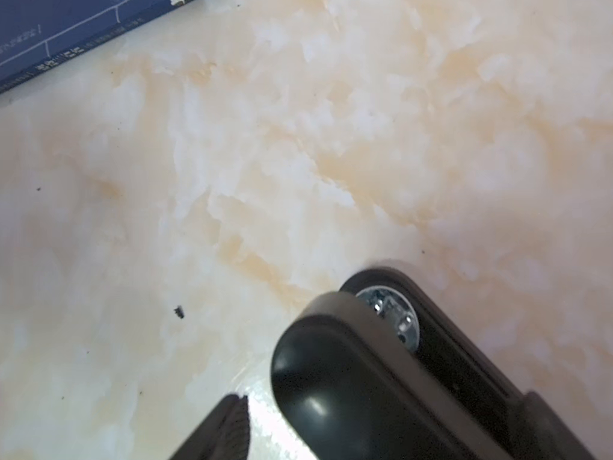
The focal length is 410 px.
Prompt: Does pixel (322, 41) or pixel (163, 362) sit farther from the camera?
Response: Pixel (163, 362)

Prompt: From the camera's point of view, how much farther is pixel (85, 252) than pixel (468, 128)? Answer in millimetres.
Response: 85 mm

Prompt: Calculate the distance from pixel (267, 183) to pixel (468, 128). Answer in millimetres.
Response: 88 mm

Prompt: How far apart are pixel (547, 64) and pixel (163, 362) in real space, point to point? Answer in millimetres.
Response: 198 mm

Prompt: How far off is pixel (547, 64) from whoever took this picture? Answer in millimetres.
Response: 130 mm

Prompt: Looking at this photo, is pixel (596, 246) or pixel (267, 183) farther from where the picture was taken?
Response: Pixel (267, 183)

Prompt: Give the 3D distance separating pixel (596, 246) and pixel (85, 252). Answer in millimetres.
Response: 230 mm

